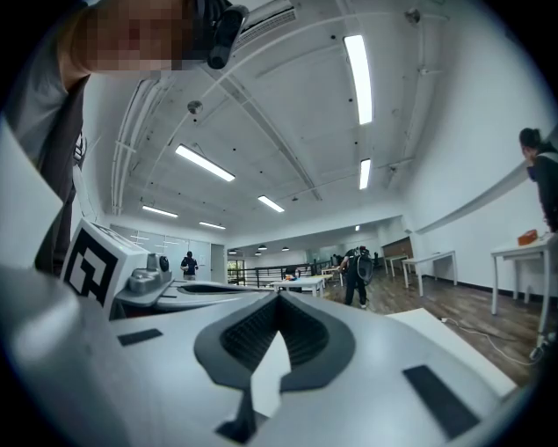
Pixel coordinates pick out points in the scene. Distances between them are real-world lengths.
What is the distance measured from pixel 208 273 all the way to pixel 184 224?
2.343 meters

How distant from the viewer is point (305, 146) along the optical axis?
2.576 metres

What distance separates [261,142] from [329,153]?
1554mm

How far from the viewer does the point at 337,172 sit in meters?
3.367

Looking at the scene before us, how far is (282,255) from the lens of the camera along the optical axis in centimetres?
546.4

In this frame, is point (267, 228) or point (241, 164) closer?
point (241, 164)

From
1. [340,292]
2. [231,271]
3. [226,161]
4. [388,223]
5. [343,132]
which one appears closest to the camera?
[343,132]

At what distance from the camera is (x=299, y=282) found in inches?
85.35

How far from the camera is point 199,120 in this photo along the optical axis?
1852 mm

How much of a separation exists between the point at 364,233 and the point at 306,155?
14.445 ft

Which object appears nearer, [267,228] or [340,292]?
[340,292]

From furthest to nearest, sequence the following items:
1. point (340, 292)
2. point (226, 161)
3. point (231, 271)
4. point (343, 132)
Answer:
point (231, 271) > point (340, 292) > point (226, 161) > point (343, 132)

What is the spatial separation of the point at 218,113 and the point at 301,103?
1.415 metres

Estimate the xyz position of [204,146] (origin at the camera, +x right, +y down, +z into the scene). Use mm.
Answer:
(-1616, -1670, 2436)

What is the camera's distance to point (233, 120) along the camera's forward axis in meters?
1.995

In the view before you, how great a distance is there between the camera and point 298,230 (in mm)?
4918

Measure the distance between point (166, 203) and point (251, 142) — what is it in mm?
4231

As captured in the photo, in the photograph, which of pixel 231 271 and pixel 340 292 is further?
pixel 231 271

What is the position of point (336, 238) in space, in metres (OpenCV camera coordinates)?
(2.591, 0.643, 5.616)

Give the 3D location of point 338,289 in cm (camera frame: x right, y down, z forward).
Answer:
(188.9, 209.8, 371.5)

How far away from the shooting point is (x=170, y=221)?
4.443 m

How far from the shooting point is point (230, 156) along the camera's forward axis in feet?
9.240

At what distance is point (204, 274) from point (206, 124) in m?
5.425
